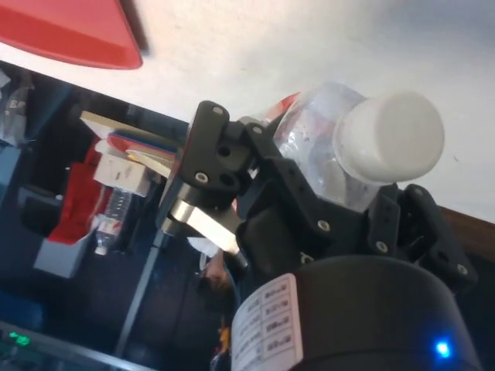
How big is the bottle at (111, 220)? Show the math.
Actual size ≈ 22.4 cm
Endpoints: (99, 253), (124, 191)
Apparent size = sqrt((124 - 99)^2 + (253 - 191)^2) = 67 px
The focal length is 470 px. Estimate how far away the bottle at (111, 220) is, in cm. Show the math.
Depth = focal length * actual size / apparent size = 470 * 22.4 / 67 = 157.1 cm
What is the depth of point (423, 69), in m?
0.34
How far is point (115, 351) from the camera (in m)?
4.18
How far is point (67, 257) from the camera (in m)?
4.30
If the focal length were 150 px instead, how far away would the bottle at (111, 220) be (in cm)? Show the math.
Depth = focal length * actual size / apparent size = 150 * 22.4 / 67 = 50.1 cm
